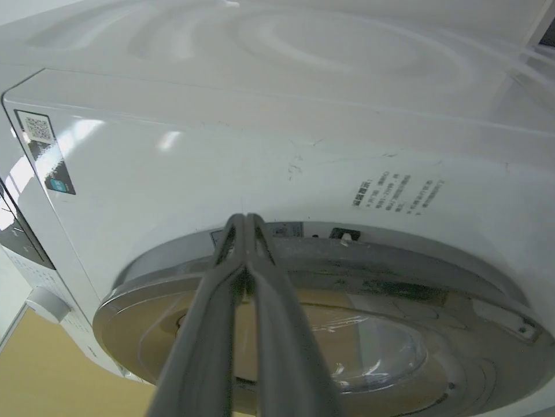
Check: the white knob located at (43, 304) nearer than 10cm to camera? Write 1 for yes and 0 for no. 0
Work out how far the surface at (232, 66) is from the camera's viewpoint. Approx. 22.9cm.
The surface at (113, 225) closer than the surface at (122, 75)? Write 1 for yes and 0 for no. 0
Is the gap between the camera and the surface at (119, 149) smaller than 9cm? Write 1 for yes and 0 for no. 0
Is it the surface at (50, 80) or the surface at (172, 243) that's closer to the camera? The surface at (50, 80).
